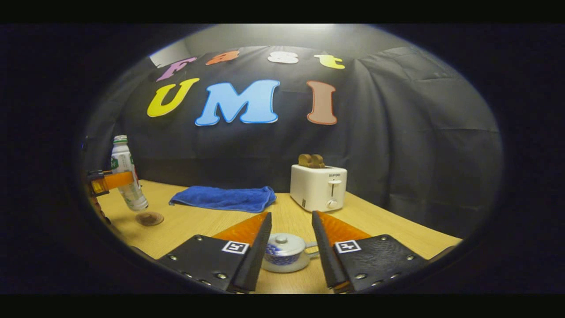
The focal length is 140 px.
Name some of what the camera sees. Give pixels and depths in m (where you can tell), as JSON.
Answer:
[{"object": "tabletop", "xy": [199, 225], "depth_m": 0.255}, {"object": "lidded white-and-blue ceramic teapot", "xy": [284, 252]}]

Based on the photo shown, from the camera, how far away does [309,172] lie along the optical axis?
0.396 metres

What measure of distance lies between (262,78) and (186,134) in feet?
1.569

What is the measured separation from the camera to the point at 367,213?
0.360m

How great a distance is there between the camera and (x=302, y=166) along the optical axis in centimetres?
47.3

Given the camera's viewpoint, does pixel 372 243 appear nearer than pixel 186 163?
Yes

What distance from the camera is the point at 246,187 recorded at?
583 mm

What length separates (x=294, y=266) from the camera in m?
0.143

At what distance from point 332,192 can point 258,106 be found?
1.591ft

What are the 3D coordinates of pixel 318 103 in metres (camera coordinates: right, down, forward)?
(0.168, -0.354, 0.540)

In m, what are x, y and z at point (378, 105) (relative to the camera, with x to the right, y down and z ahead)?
(0.528, -0.401, 0.491)

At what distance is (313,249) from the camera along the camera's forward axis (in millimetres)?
205

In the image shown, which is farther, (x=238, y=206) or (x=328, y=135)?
(x=328, y=135)

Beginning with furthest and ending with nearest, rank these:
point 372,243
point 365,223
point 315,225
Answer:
1. point 365,223
2. point 315,225
3. point 372,243

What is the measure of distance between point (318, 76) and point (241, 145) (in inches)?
22.49

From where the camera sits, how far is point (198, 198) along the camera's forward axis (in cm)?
36.7

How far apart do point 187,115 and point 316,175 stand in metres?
0.680

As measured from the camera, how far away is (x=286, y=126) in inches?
21.57
